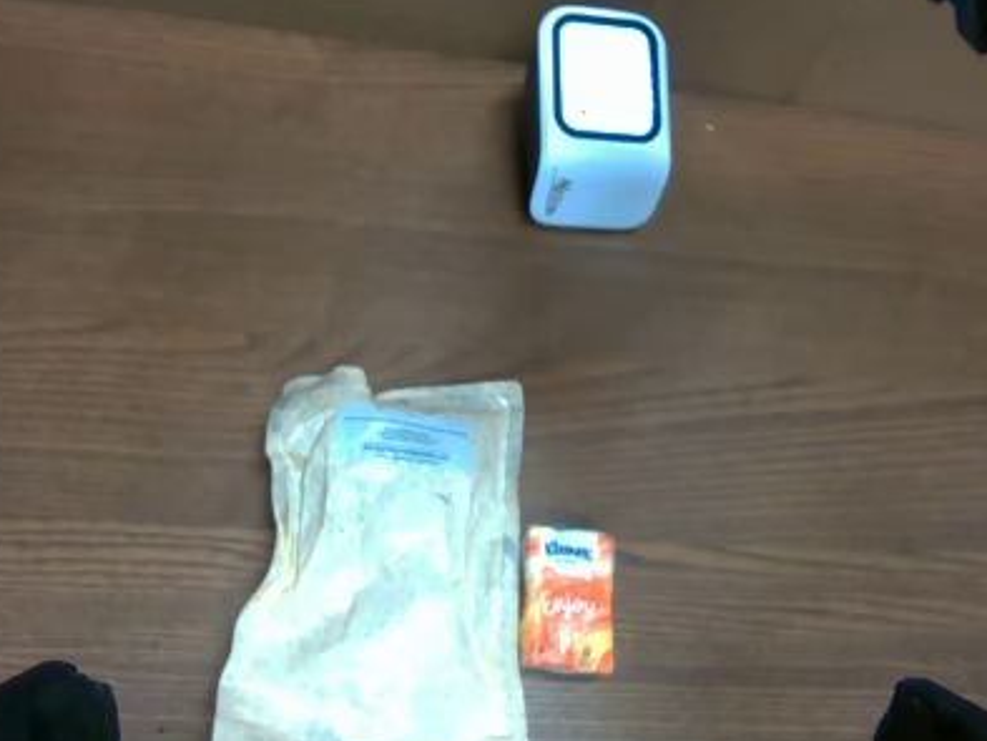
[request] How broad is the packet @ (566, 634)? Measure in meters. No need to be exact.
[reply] 0.05 meters, roughly.
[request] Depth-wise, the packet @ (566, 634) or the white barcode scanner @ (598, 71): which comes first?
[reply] That would be the packet.
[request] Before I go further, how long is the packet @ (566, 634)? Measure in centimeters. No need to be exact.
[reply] Somewhere around 7 centimeters.
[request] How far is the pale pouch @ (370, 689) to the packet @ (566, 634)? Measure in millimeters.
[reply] Somewhere around 105 millimeters.
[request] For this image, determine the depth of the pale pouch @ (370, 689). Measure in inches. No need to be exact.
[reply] 16 inches, roughly.
